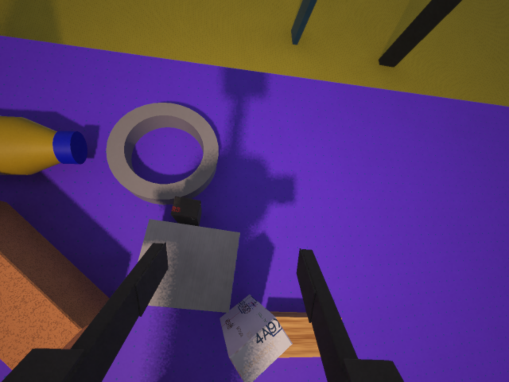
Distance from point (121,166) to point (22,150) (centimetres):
7 cm
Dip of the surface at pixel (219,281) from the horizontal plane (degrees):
0 deg
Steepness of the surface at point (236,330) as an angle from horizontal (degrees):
90 deg
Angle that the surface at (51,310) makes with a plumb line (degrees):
90 deg
